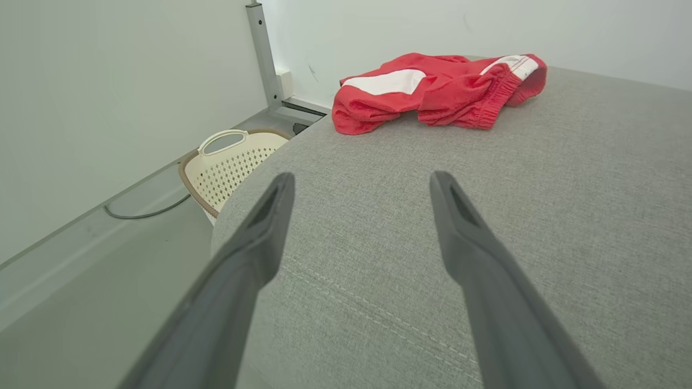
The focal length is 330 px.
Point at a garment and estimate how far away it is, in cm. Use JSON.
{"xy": [459, 89], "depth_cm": 33.0}
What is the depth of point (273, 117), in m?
1.09
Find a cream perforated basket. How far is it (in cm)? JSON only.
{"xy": [215, 170], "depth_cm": 79.2}
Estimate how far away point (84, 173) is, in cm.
68.5
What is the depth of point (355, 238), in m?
0.27
